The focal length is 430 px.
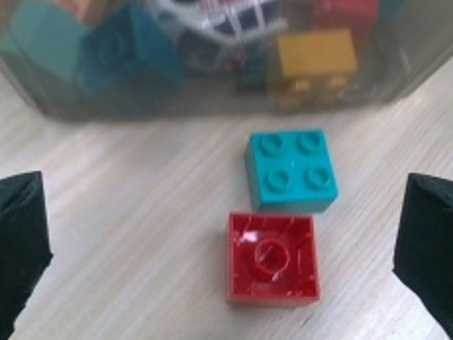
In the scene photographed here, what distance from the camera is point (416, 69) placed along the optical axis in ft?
0.621

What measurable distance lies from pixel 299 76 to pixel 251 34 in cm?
3.8

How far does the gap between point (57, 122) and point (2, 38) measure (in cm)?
6.4

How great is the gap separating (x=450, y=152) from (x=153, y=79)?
14.3 centimetres

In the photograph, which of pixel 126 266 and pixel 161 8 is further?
pixel 126 266

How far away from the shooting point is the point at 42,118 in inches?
7.85

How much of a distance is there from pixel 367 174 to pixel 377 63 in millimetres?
51

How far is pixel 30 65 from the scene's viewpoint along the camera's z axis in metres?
0.154

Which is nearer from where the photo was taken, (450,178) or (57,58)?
(57,58)

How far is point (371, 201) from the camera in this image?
0.197m

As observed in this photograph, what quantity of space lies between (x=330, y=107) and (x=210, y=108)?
0.059 metres

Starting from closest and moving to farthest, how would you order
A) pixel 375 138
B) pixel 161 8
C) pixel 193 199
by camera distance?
pixel 161 8 < pixel 193 199 < pixel 375 138

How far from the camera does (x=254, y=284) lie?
16.0cm

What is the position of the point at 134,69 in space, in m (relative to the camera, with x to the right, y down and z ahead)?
(-0.036, -0.039, 0.163)

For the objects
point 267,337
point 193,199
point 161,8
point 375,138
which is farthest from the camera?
point 375,138

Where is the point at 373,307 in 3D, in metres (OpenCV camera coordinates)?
(0.058, 0.055, 0.177)

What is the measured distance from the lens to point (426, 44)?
171 millimetres

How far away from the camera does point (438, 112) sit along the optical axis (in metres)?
0.221

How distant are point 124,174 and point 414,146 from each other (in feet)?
0.451

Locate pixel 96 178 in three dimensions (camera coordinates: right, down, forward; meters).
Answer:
(-0.059, 0.004, 0.189)

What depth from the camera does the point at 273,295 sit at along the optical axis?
0.157m

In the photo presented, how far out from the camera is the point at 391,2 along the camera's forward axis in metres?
0.145

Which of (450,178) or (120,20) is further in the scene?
(450,178)
